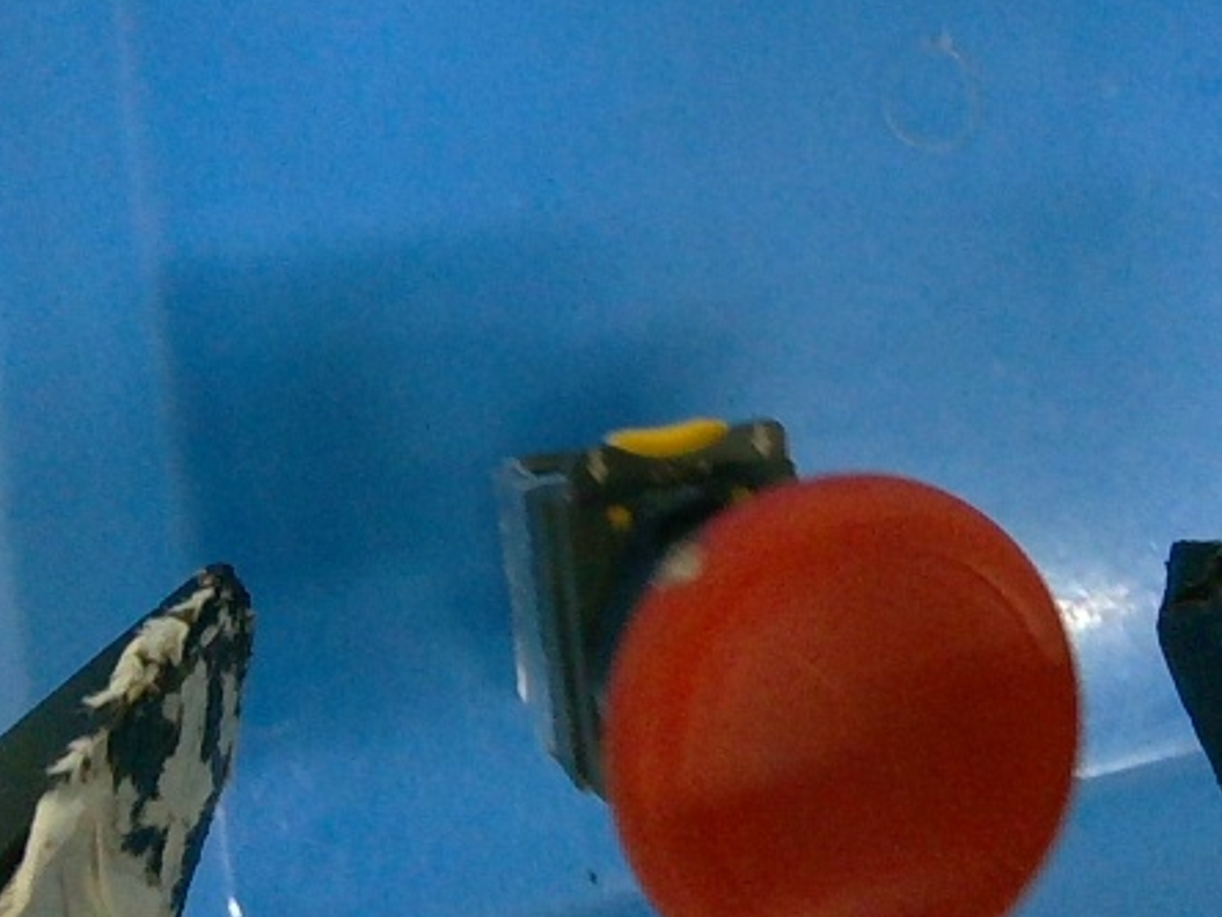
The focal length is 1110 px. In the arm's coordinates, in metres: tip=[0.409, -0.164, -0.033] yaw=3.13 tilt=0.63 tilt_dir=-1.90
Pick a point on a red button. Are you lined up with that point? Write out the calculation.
Red button: pixel (840, 758)
Spot straight below the gripper: (719, 605)
Error right in the picture ≈ 0.001 m
Error up in the picture ≈ -0.007 m
Picture right, in the arm's axes = (cos(yaw), sin(yaw)) = (cos(3.13), sin(3.13)) = (-1.000, 0.012)
Picture up, in the arm's axes = (-sin(yaw), cos(yaw)) = (-0.012, -1.000)
Move = error right × picture right + error up × picture up = 0.001 × (-1.000, 0.012) + (-0.007) × (-0.012, -1.000) = (-0.001, 0.007) m
New position = tip + move = (0.409, -0.164) + (-0.001, 0.007) = (0.408, -0.157) m
Distance to move = √((-0.001)² + 0.007²) = 0.007 m
Lined up (within 0.02 m)? 0.007 < 0.02, so yes
